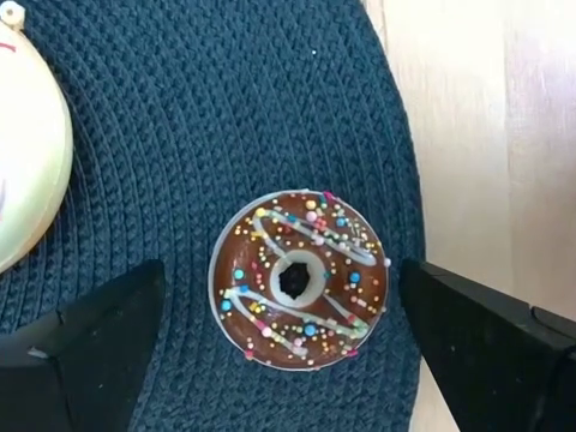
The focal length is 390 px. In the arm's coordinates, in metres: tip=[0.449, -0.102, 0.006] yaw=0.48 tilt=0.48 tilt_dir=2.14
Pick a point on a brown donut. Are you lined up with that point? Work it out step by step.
Brown donut: pixel (299, 279)
Where the gripper would land: (291, 280)
Error right in the picture ≈ 0.001 m
Error up in the picture ≈ 0.000 m
Picture right, in the arm's axes = (cos(yaw), sin(yaw)) = (cos(0.48), sin(0.48)) = (0.887, 0.462)
Picture up, in the arm's axes = (-sin(yaw), cos(yaw)) = (-0.462, 0.887)
Move = error right · picture right + error up · picture up = 0.001 · (0.887, 0.462) + 0.000 · (-0.462, 0.887) = (0.001, 0.000) m
Goal = tip + move = (0.449, -0.102) + (0.001, 0.000) = (0.450, -0.102) m
Length of the move = √(0.001² + 0.000²) = 0.001 m
Lined up (within 0.02 m)? 0.001 < 0.02, so yes
